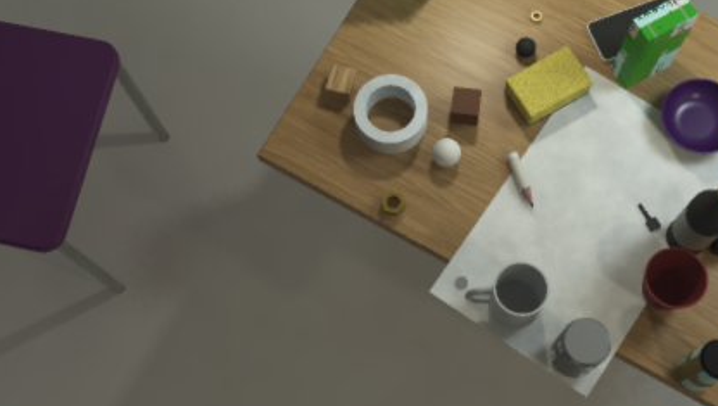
Find the depth of the cup at (x=673, y=279). Measure in m. Round it. Format: JSON
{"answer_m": 1.5}
For the mug at (x=516, y=294) and point (x=209, y=18), which is farther from the camera? Format: JSON
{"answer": "point (x=209, y=18)"}
Of point (x=708, y=374) and point (x=515, y=152), which is a longer way from the camera? Format: JSON
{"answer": "point (x=515, y=152)"}
